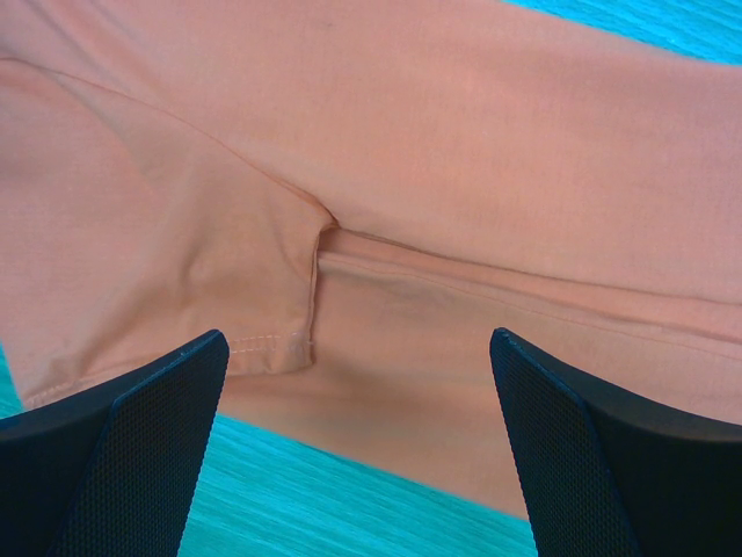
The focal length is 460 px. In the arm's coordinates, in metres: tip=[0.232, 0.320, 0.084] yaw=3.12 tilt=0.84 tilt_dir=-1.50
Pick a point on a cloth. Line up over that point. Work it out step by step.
Cloth: at (354, 186)
Where the gripper would land: (375, 316)
Gap right in the image ~ -0.009 m
Gap up in the image ~ 0.061 m
Image right, in the arm's axes = (cos(yaw), sin(yaw)) = (cos(3.12), sin(3.12)) = (-1.000, 0.022)
Image up, in the arm's axes = (-sin(yaw), cos(yaw)) = (-0.022, -1.000)
Move = gap right * image right + gap up * image up = -0.009 * (-1.000, 0.022) + 0.061 * (-0.022, -1.000) = (0.008, -0.061) m
Goal = tip + move = (0.232, 0.320) + (0.008, -0.061) = (0.240, 0.259) m
Length of the move = sqrt(0.008**2 + (-0.061)**2) = 0.062 m
Lined up to begin with (within 0.02 m)? 0.062 >= 0.02, so no
